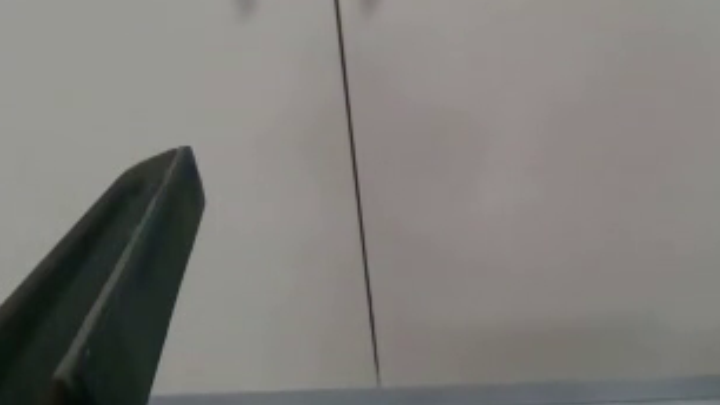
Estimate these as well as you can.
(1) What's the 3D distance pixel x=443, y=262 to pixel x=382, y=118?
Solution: Approximately 0.153 m.
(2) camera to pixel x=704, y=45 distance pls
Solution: Close to 0.511 m.
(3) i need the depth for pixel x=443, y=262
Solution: Maybe 0.642 m.
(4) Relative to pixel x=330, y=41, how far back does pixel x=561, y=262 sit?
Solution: by 0.127 m
